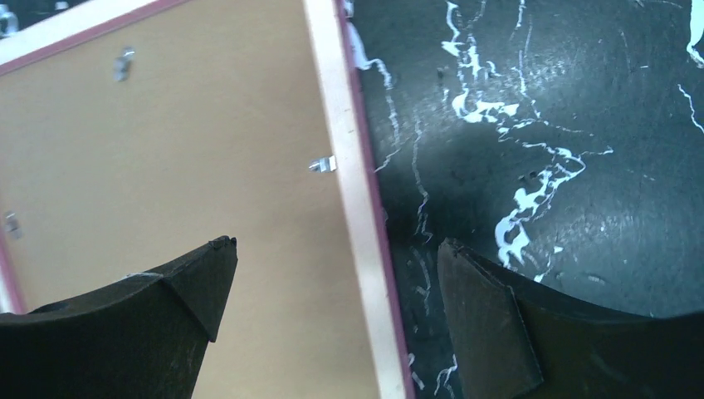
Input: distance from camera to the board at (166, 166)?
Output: 241 millimeters
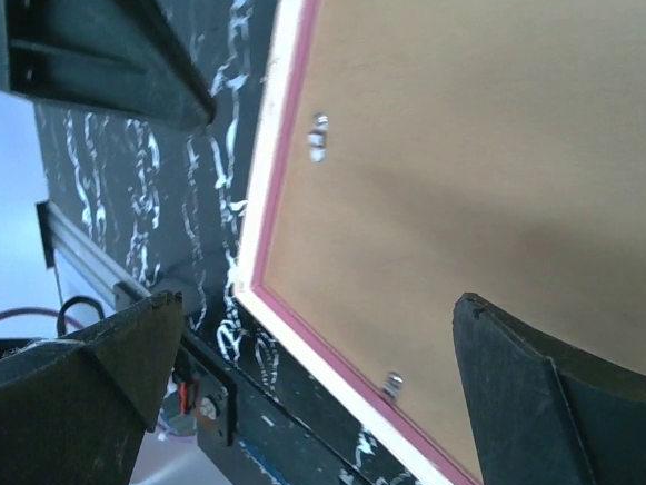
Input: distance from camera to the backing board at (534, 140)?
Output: 156 millimeters
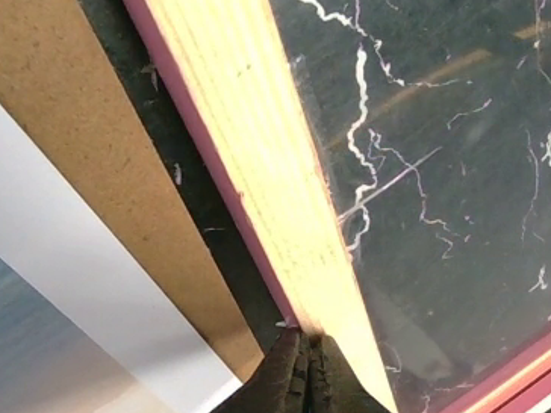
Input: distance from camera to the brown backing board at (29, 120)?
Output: 99 millimeters
